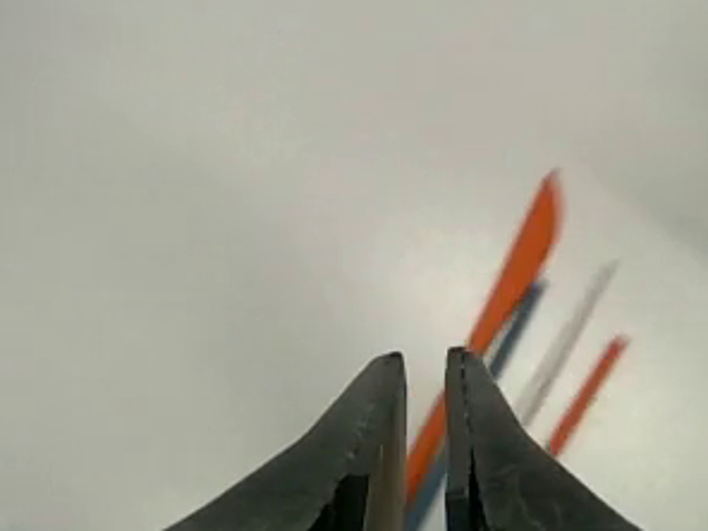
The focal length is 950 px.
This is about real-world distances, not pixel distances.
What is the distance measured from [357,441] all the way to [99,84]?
0.36 metres

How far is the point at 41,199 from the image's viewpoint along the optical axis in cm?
42.2

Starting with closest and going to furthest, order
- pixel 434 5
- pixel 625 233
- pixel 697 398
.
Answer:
1. pixel 697 398
2. pixel 625 233
3. pixel 434 5

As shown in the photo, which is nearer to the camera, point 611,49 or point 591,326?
point 591,326

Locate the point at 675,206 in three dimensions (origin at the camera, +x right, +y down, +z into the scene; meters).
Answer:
(0.116, -0.021, 0.331)

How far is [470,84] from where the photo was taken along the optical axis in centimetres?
37.2

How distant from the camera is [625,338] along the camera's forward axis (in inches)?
12.71

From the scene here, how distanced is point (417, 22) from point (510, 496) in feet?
1.06

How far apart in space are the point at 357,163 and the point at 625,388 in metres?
0.14

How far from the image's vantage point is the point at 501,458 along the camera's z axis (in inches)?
3.90

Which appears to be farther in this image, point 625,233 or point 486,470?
point 625,233

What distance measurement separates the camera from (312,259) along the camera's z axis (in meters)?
0.37

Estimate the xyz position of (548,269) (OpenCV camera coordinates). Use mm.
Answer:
(71, 1, 339)

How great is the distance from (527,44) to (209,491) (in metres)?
0.21

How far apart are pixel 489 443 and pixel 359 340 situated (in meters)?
0.25

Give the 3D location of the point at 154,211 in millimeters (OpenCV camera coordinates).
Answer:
(-81, -22, 402)

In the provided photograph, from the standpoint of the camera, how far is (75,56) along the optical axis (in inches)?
17.37

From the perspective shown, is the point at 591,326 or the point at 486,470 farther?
the point at 591,326

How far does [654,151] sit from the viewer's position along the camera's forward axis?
1.114ft

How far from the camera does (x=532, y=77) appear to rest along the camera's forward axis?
1.196 ft

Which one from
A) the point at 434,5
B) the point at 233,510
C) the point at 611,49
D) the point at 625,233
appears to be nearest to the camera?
the point at 233,510

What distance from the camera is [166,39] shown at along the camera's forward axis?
42.8 cm
